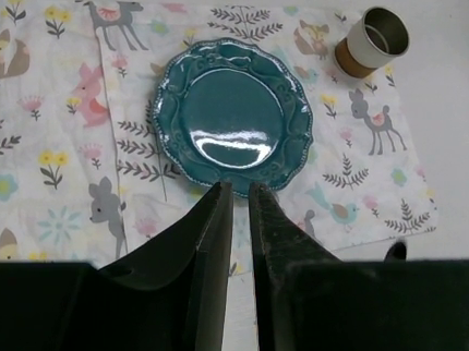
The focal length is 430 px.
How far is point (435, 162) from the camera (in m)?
0.645
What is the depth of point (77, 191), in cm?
43.8
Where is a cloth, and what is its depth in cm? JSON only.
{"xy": [73, 164], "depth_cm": 44.4}
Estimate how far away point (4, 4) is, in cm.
46.7
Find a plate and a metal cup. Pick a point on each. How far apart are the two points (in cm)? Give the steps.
Plate: at (231, 110), depth: about 53.0 cm
Metal cup: at (379, 38), depth: about 60.9 cm
Offset in the image plane: about 23.3 cm
Depth offset = 60.9 - 53.0 = 7.9 cm
Distance = sqrt(offset in the image plane^2 + depth offset^2) = sqrt(23.3^2 + 7.9^2) = 24.6 cm
